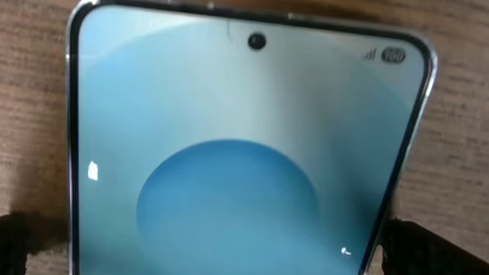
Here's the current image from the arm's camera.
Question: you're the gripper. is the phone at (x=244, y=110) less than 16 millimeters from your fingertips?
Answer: No

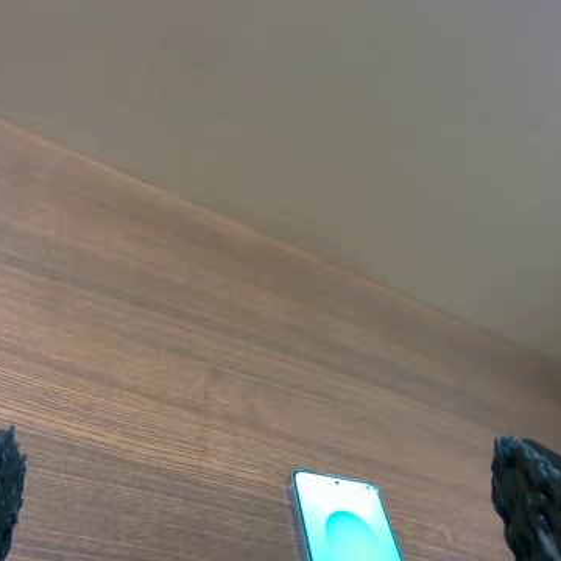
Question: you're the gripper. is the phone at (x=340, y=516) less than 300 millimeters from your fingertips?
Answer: Yes

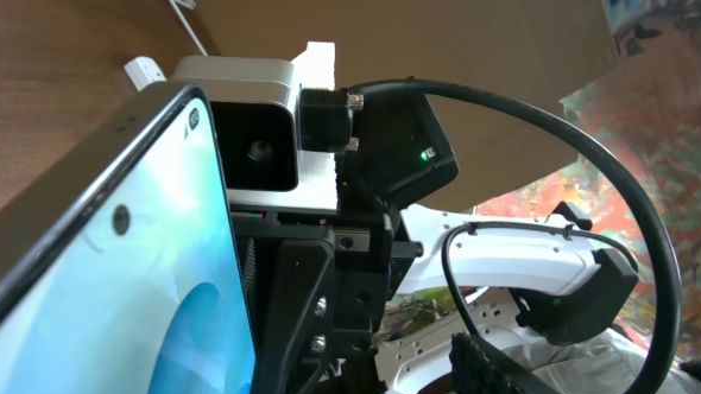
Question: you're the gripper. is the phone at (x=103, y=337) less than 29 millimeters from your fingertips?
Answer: No

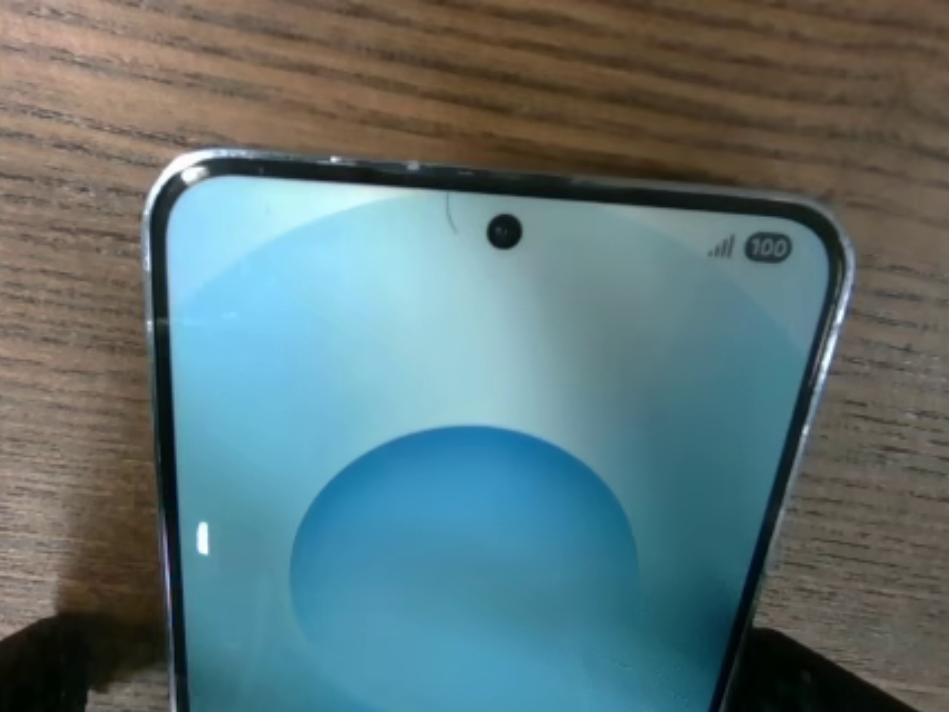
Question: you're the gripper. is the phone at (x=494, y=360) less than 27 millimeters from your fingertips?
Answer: No

